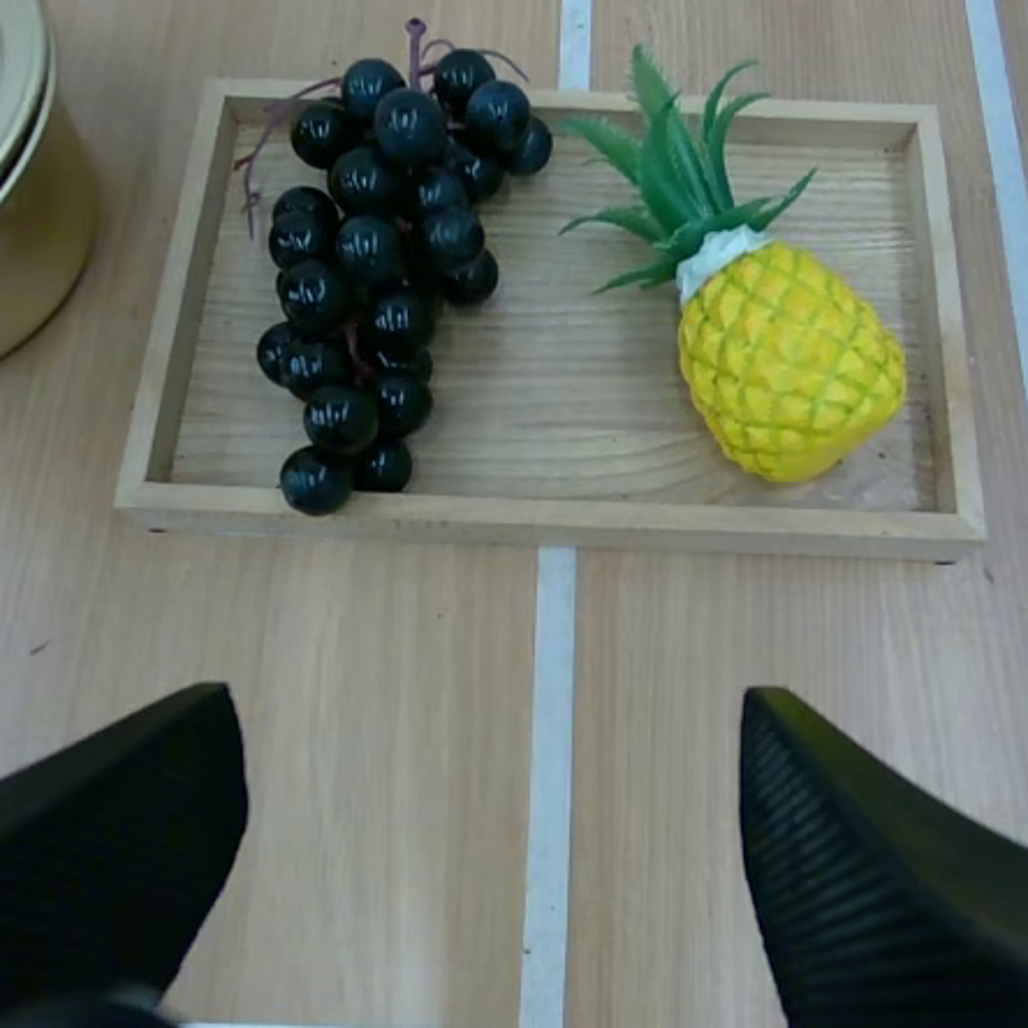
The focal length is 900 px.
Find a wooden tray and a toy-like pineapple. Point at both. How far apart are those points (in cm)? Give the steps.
Wooden tray: at (563, 438), depth ≈ 29.4 cm
Toy-like pineapple: at (795, 366), depth ≈ 24.1 cm
Difference in the image plane ≈ 6.6 cm
Depth difference = 29.4 − 24.1 = 5.3 cm
Straight-line distance = √(difference in the image plane² + depth difference²) = √(6.6² + 5.3²) = 8.5 cm
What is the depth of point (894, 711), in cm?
27.5
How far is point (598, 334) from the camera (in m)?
0.30
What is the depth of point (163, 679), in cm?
27.5
